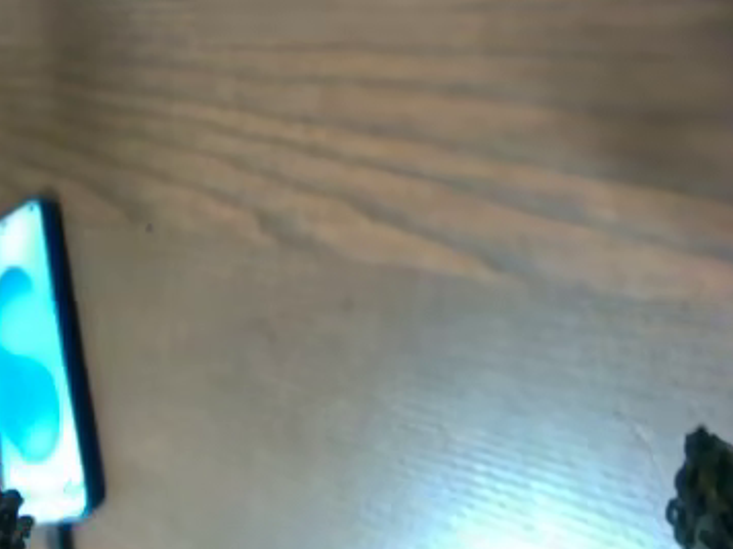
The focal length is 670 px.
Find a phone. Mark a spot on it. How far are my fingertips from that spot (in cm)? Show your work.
Where the fingertips would meet: pixel (317, 517), depth ≈ 9.5 cm
Phone: pixel (41, 402), depth ≈ 33.0 cm
Forward = object depth - fingertip depth = 33.0 - 9.5 = 23.5 cm
Right of the fingertips ≈ -13.8 cm
Down from the fingertips ≈ 3.0 cm
Total distance = sqrt(forward^2 + right^2 + down^2) = sqrt(23.5^2 + (-13.8)^2 + 3.0^2) = 27.4 cm
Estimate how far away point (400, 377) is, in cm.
22.6
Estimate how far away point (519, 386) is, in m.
0.203
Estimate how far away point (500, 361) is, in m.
0.206
